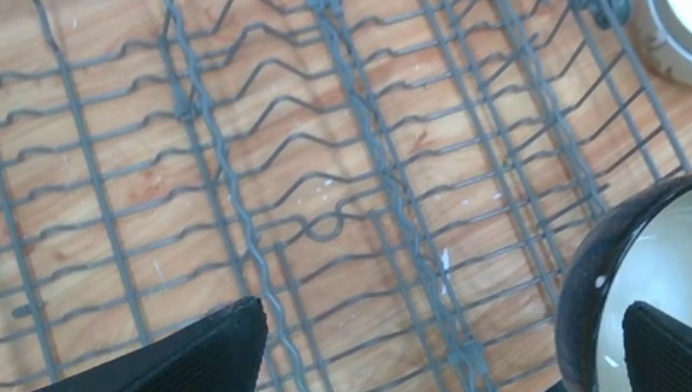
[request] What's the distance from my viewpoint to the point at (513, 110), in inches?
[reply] Approx. 18.6 in.
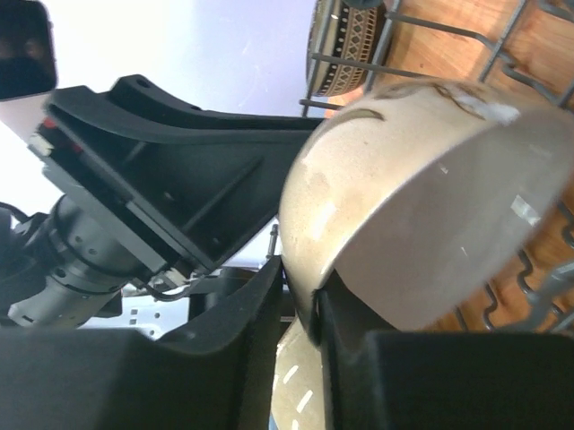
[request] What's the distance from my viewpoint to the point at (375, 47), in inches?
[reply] Approx. 12.5 in.
